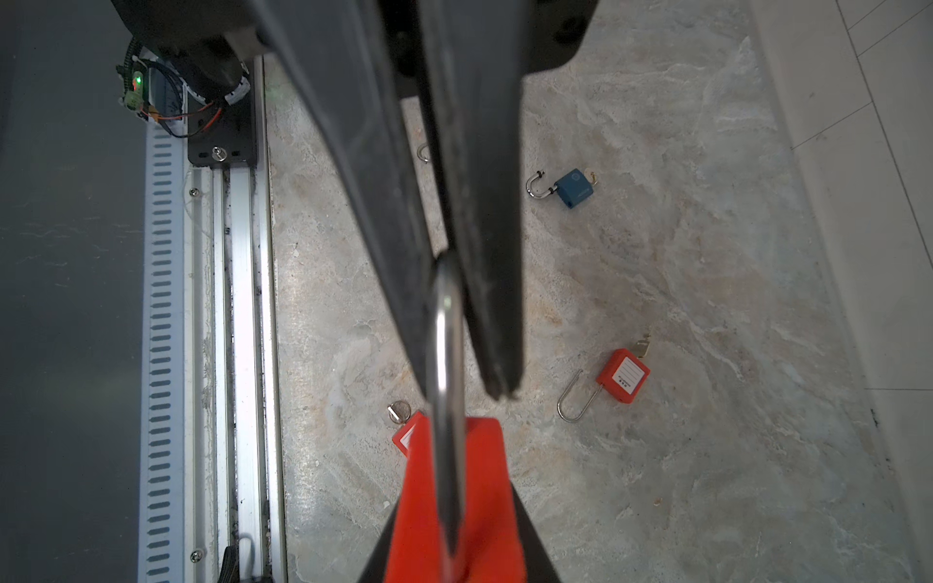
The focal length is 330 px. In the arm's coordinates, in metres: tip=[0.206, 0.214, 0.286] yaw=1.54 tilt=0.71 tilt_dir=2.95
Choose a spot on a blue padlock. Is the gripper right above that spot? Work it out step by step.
Blue padlock: at (572, 187)
Where the gripper would land: (413, 425)
Offset right in the image ≈ 0.193 m
Offset up in the image ≈ 0.266 m
Image right, in the arm's axes = (cos(yaw), sin(yaw)) = (cos(1.54), sin(1.54)) = (0.031, 1.000)
Image up, in the arm's axes = (-sin(yaw), cos(yaw)) = (-1.000, 0.031)
Move = offset right · image right + offset up · image up = 0.193 · (0.031, 1.000) + 0.266 · (-1.000, 0.031) = (-0.260, 0.201) m
Goal = tip + move = (0.206, 0.214) + (-0.260, 0.201) = (-0.054, 0.415) m
Distance to move = √((-0.260)² + 0.201²) = 0.329 m
Lined up (within 0.02 m)? 0.329 ≥ 0.02, so no
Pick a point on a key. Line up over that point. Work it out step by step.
Key: at (642, 345)
Where the gripper would land: (413, 425)
Offset right in the image ≈ 0.269 m
Offset up in the image ≈ 0.081 m
Image right, in the arm's axes = (cos(yaw), sin(yaw)) = (cos(1.54), sin(1.54)) = (0.031, 1.000)
Image up, in the arm's axes = (-sin(yaw), cos(yaw)) = (-1.000, 0.031)
Move = offset right · image right + offset up · image up = 0.269 · (0.031, 1.000) + 0.081 · (-1.000, 0.031) = (-0.073, 0.272) m
Goal = tip + move = (0.206, 0.214) + (-0.073, 0.272) = (0.133, 0.486) m
Distance to move = √((-0.073)² + 0.272²) = 0.282 m
Lined up to begin with (within 0.02 m)? 0.282 ≥ 0.02, so no
